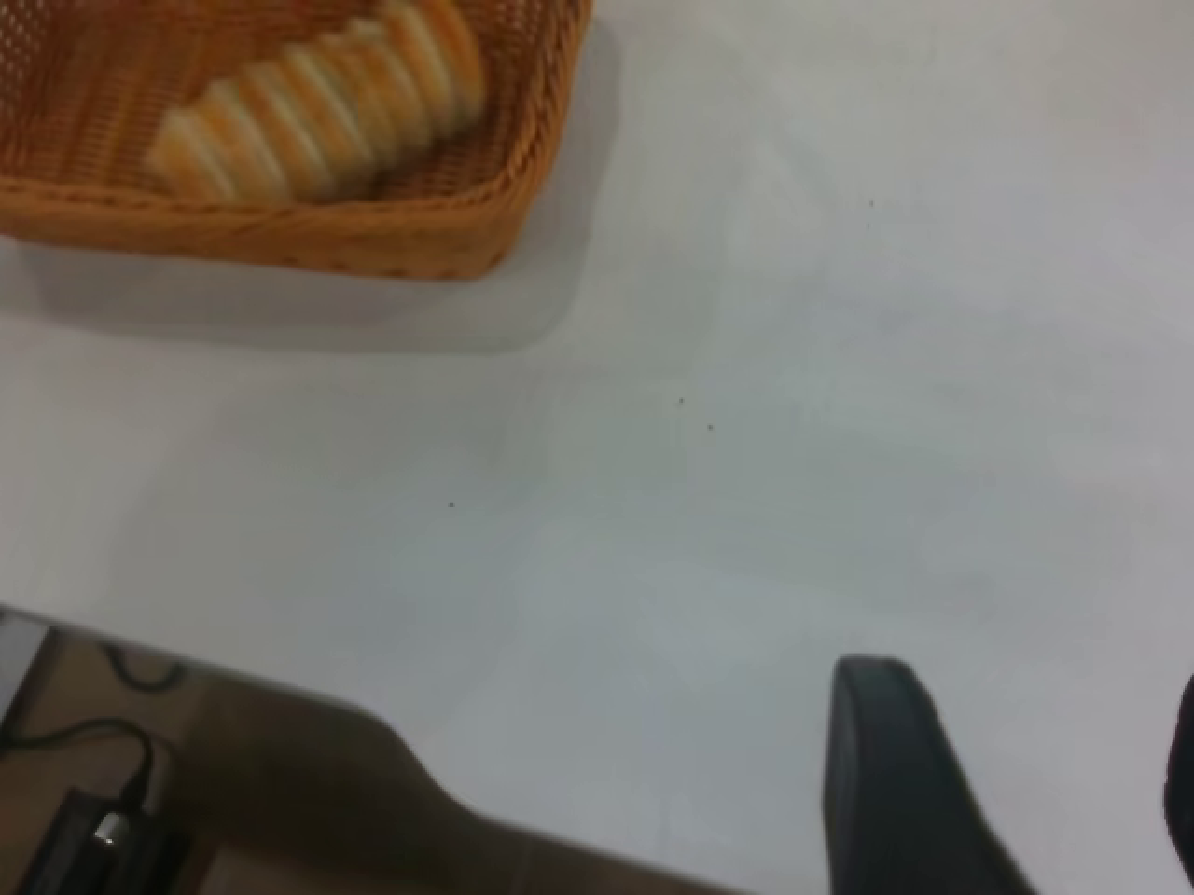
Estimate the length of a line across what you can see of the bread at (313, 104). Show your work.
Actual size: about 6.3 cm
Edge pixels: (284, 46), (354, 186)
Size in pixels = sqrt((354 - 284)^2 + (186 - 46)^2) = 157 px
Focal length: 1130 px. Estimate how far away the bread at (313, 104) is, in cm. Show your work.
Distance from the camera = focal length * actual size / size in pixels = 1130 * 6.3 / 157 = 45.3 cm
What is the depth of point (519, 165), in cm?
40.9
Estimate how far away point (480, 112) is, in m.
0.519
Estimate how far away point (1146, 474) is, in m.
0.452
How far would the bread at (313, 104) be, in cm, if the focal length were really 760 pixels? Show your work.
Distance from the camera = focal length * actual size / size in pixels = 760 * 6.3 / 157 = 30.5 cm
